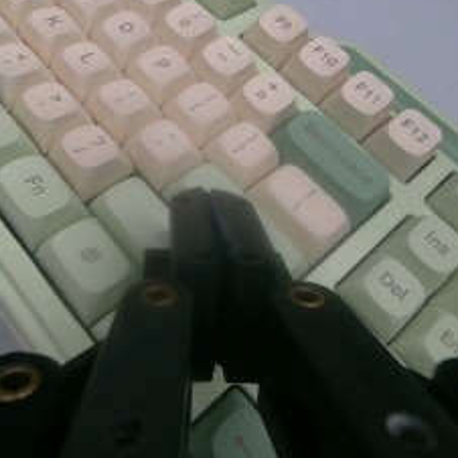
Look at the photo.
Q1. Is it false that the key at (x=37, y=201) sits left of the photo's centre?
(1) yes
(2) no
A1. (2)

Q2. Is it false that the keyboard at (x=73, y=94) sits right of the photo's centre?
(1) no
(2) yes
A2. (2)

Q3. Would the centre of the photo get closer to the keyboard at (x=73, y=94) if the keyboard at (x=73, y=94) were nudged slightly leftward?
(1) no
(2) yes
A3. (1)

